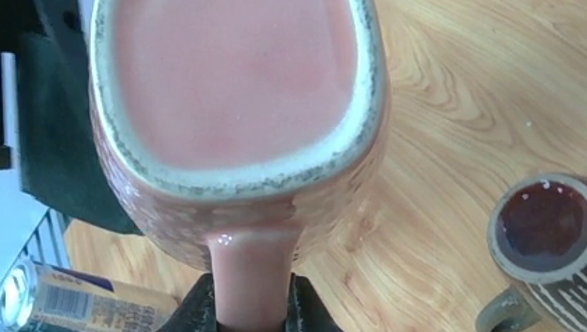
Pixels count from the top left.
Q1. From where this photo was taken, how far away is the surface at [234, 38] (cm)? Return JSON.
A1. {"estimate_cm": 9.3}

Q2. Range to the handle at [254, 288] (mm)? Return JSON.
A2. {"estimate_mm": 102}

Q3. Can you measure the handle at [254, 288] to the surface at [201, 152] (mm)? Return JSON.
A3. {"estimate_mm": 27}

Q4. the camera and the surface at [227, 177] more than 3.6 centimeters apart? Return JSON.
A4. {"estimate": true}

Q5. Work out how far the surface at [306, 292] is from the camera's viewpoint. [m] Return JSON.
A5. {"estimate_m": 0.122}

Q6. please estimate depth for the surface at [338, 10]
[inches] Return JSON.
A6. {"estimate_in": 3.7}

